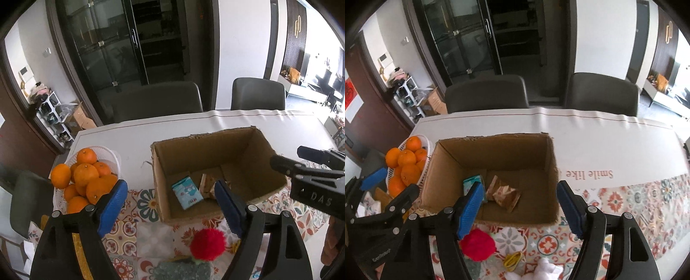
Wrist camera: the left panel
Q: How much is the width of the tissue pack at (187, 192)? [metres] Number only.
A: 0.052
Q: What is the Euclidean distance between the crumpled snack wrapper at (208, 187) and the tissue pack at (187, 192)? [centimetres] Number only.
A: 5.5
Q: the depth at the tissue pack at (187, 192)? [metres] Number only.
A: 0.290
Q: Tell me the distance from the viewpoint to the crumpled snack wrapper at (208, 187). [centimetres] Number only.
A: 30.4
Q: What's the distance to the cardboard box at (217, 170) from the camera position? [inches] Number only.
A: 13.8
